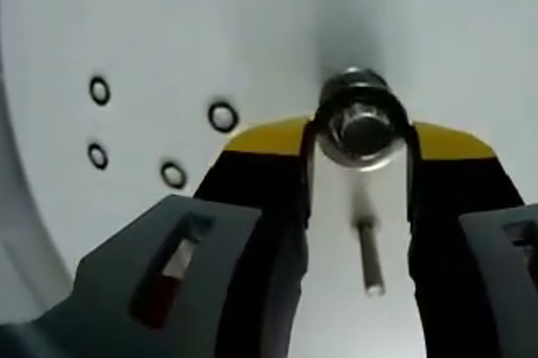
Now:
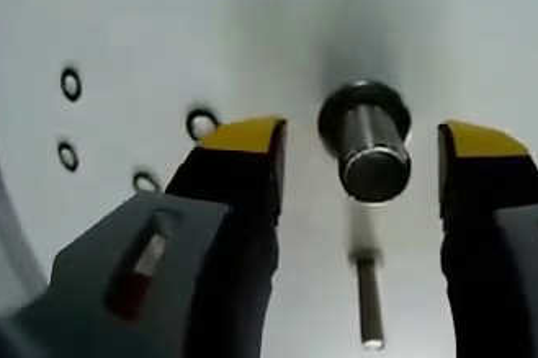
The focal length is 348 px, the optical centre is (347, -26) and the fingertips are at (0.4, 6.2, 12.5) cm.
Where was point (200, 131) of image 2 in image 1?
[220, 120]
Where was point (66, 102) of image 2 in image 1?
[95, 106]
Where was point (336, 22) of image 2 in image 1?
[328, 23]
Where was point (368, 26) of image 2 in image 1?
[356, 25]
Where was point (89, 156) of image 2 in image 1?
[118, 154]
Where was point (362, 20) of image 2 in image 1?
[350, 20]
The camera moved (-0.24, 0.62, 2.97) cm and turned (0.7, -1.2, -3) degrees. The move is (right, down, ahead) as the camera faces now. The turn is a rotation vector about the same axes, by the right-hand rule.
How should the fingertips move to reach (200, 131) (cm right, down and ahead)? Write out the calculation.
Match in image 1: (220, 120)
Lens distortion: too large to triangulate
Depth ~ 13.8 cm
Right of the camera ~ -6.7 cm
Down from the camera ~ 7.2 cm
From the fingertips = (right, down, depth) - fingertips = (-6.7, 7.2, 13.8) - (0.4, 6.2, 12.5) = (-7.1, 1.0, 1.3) cm
Between the fingers? no
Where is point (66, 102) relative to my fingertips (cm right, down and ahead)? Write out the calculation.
Match in image 1: (95, 106)
Lens distortion: too large to triangulate
Depth ~ 13.8 cm
Right of the camera ~ -15.8 cm
Down from the camera ~ 7.2 cm
From the fingertips = (right, down, depth) - fingertips = (-15.8, 7.2, 13.8) - (0.4, 6.2, 12.5) = (-16.2, 1.0, 1.3) cm
Between the fingers? no
